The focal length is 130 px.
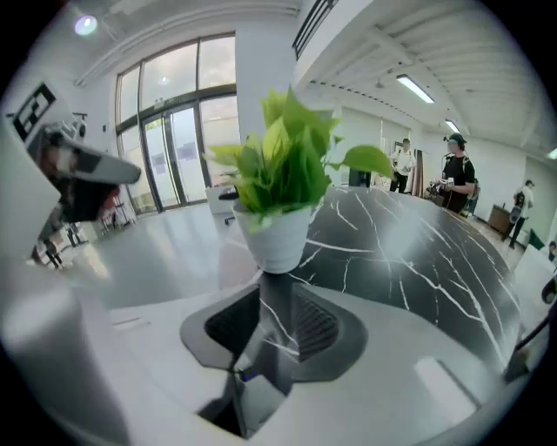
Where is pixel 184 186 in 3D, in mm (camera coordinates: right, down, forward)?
(-2351, -859, 2819)

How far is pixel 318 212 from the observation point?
1.233 feet

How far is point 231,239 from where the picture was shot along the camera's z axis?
0.29m

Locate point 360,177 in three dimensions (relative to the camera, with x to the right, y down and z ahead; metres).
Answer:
(1.963, -1.051, 2.759)

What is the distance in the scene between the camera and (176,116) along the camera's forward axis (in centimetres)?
207.0

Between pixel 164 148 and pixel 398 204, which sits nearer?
pixel 398 204

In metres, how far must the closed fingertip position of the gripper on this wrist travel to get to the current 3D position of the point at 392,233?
0.30

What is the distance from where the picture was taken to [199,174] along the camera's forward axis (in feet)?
9.22

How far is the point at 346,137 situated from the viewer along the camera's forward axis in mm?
2809

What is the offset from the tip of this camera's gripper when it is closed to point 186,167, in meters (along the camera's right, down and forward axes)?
(-2.191, -1.339, 2.549)

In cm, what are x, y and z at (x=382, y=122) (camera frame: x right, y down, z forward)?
(313.0, -297.7, 277.1)

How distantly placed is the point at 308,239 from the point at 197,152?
3.44 m

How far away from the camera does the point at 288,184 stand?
0.473 ft

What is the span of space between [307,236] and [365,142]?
4219 millimetres

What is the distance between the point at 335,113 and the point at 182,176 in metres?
3.99

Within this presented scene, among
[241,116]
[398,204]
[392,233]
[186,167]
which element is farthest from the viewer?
[186,167]

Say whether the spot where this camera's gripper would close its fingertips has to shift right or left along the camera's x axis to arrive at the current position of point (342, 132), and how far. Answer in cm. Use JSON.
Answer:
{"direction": "right", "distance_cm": 160.9}

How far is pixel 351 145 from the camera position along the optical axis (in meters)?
2.92

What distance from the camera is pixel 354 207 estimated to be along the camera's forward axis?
38.4cm

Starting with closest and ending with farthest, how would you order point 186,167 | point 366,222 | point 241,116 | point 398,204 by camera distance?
1. point 366,222
2. point 398,204
3. point 241,116
4. point 186,167

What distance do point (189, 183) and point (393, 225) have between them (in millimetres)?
3694

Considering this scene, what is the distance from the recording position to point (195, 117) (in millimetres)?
2197

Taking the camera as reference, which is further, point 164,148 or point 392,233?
point 164,148

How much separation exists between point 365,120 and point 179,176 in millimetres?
5066

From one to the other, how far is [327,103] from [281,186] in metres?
3.65

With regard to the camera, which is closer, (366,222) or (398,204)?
(366,222)
